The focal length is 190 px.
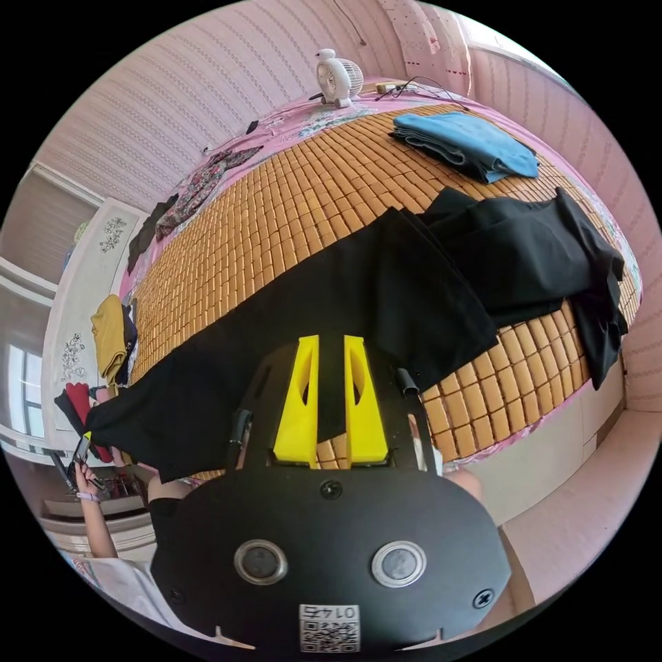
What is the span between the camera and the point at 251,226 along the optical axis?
34.6 cm

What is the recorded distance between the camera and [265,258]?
0.997 ft

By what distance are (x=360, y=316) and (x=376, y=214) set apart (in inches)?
6.41

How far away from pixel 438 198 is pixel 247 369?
1.164ft

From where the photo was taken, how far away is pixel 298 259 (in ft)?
0.905

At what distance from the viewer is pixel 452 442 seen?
16.2 centimetres

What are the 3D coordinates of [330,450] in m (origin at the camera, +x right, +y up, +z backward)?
(-0.002, -0.131, -0.203)

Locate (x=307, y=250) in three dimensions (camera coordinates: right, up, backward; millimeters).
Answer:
(-38, 131, -274)

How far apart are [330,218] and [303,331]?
0.187 meters

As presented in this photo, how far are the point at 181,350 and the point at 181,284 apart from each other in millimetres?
206

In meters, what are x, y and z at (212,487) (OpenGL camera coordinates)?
(-0.036, -0.045, -0.041)

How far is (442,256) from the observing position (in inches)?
6.43

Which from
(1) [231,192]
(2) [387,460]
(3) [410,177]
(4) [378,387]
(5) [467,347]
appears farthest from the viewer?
(1) [231,192]

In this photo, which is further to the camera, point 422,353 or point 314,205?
point 314,205

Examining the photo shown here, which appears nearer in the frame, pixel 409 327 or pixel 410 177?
pixel 409 327

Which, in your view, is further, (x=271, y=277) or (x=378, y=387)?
(x=271, y=277)

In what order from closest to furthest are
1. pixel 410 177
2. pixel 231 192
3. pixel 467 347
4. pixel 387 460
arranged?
pixel 387 460 → pixel 467 347 → pixel 410 177 → pixel 231 192

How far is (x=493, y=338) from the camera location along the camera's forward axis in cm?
16.2

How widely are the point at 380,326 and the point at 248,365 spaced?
0.191m

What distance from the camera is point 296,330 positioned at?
24.4cm

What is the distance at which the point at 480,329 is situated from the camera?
162mm

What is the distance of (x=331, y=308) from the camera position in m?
0.233
